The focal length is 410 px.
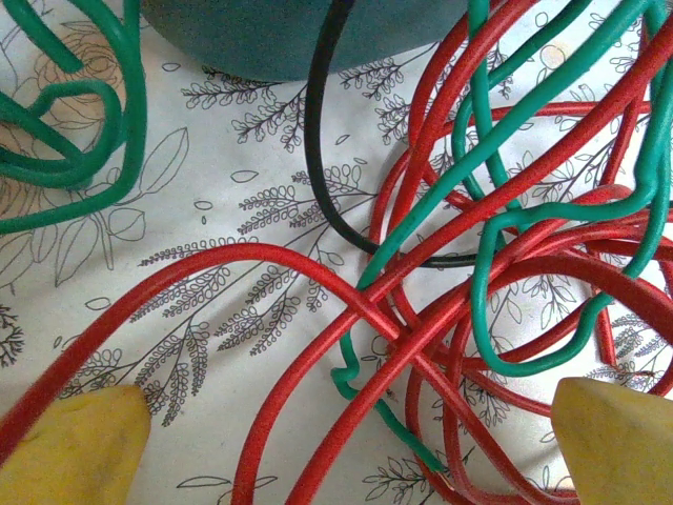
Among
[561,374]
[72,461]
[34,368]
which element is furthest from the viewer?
[561,374]

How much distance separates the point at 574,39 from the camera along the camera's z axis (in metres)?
0.14

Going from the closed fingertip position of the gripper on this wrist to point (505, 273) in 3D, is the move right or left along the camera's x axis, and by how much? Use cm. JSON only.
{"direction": "right", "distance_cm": 3.3}

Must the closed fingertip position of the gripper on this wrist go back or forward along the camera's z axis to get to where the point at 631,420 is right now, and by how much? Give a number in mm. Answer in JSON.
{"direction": "back", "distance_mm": 24}

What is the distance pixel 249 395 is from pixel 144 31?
0.333ft

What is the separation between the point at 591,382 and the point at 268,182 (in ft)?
0.29

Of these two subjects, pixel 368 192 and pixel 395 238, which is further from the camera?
pixel 368 192

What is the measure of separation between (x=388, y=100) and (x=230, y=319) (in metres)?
0.08

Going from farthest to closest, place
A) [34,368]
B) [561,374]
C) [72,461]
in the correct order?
[561,374]
[34,368]
[72,461]

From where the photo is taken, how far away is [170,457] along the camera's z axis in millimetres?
95

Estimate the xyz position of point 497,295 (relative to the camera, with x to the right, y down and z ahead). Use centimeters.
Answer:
(4.4, 1.2, 11.5)

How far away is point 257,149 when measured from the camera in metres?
0.11

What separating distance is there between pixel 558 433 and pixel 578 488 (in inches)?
0.42

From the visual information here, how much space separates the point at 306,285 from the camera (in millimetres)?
107

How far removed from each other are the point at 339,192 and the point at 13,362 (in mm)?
88

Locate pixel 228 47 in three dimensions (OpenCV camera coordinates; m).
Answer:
(-0.025, -0.047, 0.093)

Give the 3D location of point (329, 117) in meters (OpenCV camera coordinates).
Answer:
(-0.003, -0.038, 0.116)

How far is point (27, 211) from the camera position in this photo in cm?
9.9

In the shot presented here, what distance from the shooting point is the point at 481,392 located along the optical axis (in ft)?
0.36

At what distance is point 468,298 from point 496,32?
0.159 feet

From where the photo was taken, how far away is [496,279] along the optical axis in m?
0.09

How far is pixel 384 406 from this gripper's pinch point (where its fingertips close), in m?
0.01

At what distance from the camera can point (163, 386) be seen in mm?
97

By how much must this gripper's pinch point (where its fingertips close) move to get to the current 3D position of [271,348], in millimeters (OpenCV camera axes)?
(-19, -10, 9)

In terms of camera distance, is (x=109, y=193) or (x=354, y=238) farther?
(x=354, y=238)

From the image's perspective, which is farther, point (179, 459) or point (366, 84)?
point (366, 84)

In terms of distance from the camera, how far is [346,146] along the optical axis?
115 millimetres
